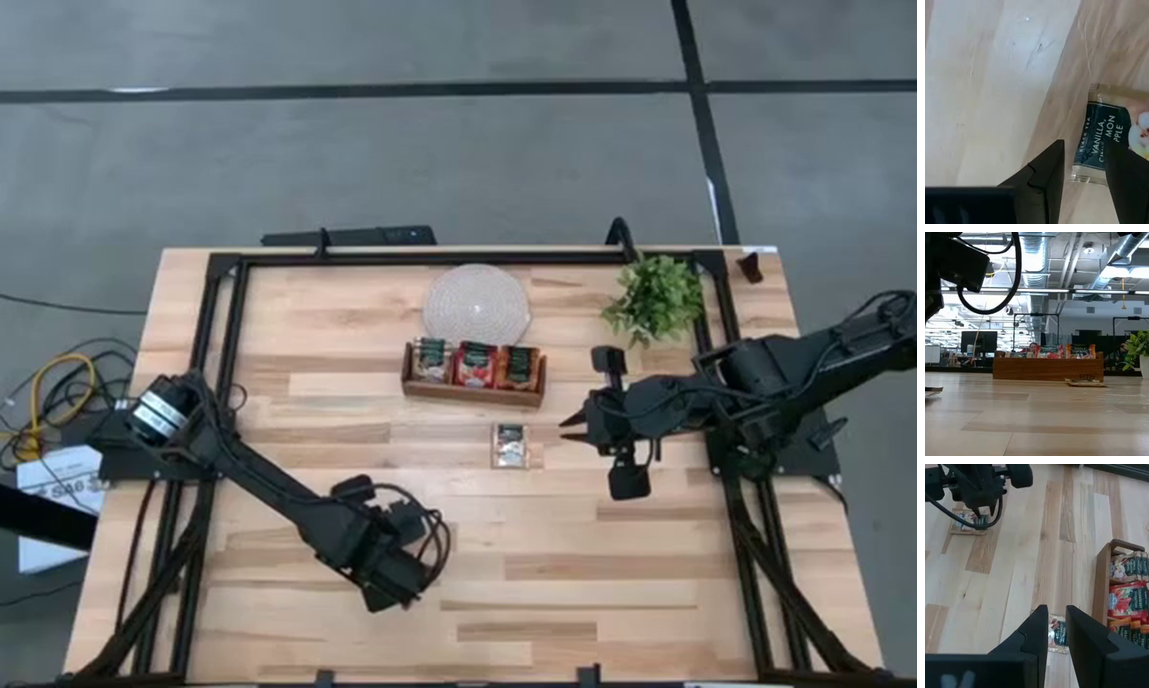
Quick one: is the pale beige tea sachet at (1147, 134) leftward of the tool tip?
No.
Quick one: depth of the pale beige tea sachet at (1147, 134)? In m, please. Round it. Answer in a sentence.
Its depth is about 0.12 m.
